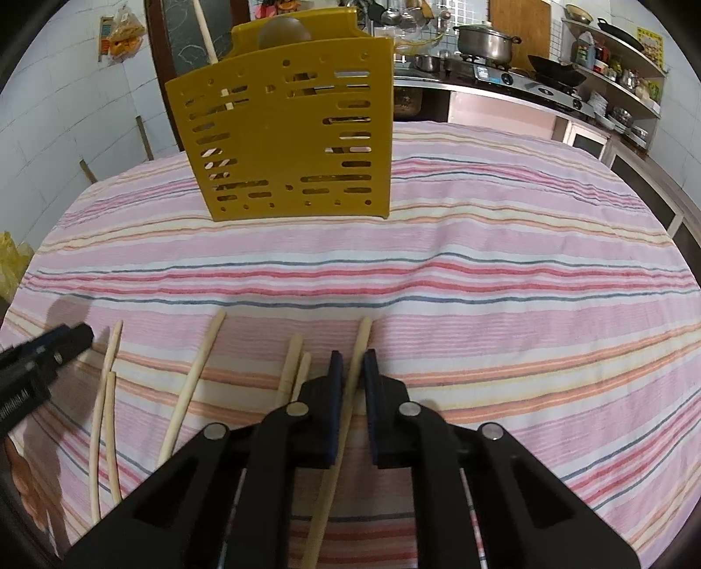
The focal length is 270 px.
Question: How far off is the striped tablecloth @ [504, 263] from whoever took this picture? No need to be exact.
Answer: 157 mm

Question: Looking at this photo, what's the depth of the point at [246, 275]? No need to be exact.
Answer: 163 mm

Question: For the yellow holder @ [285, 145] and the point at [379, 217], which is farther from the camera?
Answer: The point at [379, 217]

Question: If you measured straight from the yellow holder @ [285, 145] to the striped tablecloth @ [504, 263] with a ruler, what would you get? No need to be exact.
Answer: 164 mm

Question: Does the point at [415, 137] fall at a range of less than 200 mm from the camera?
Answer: Nope

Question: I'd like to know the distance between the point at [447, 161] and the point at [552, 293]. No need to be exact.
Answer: 172 mm

